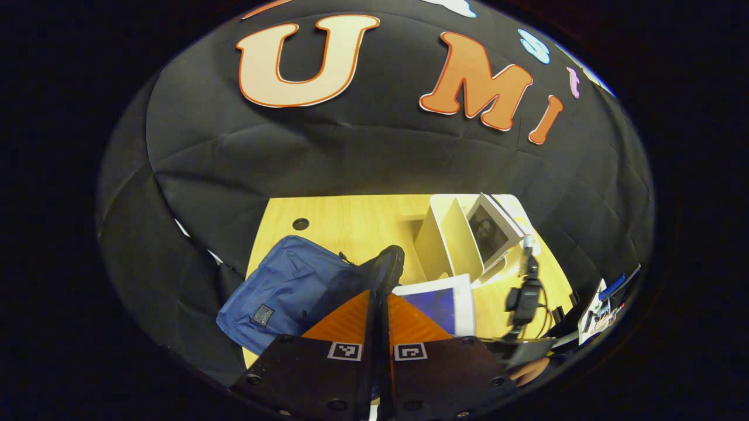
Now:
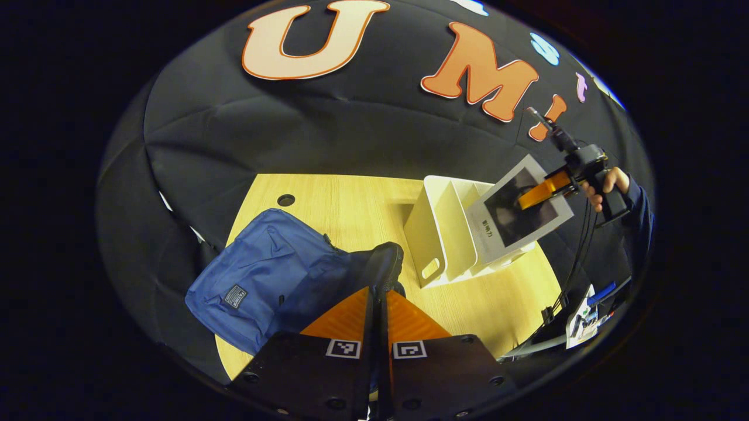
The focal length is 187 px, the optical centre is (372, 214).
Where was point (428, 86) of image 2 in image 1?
[427, 105]
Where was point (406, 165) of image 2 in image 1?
[413, 182]
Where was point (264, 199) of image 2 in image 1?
[279, 223]
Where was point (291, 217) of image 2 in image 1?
[307, 242]
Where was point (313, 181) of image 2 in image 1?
[325, 203]
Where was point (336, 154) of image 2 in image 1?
[344, 176]
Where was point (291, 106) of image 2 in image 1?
[297, 133]
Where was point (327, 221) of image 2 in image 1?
[341, 241]
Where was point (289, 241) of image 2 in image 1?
[308, 262]
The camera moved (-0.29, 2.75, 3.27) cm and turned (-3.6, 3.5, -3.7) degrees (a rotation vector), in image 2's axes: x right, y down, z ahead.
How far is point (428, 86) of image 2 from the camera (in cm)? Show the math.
Same point in image 1: (427, 105)
Lens distortion: too large to triangulate
Estimated depth ≈ 34.6 cm
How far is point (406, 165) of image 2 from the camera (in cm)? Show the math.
Same point in image 1: (413, 182)
Lens distortion: too large to triangulate
Estimated depth ≈ 62.8 cm
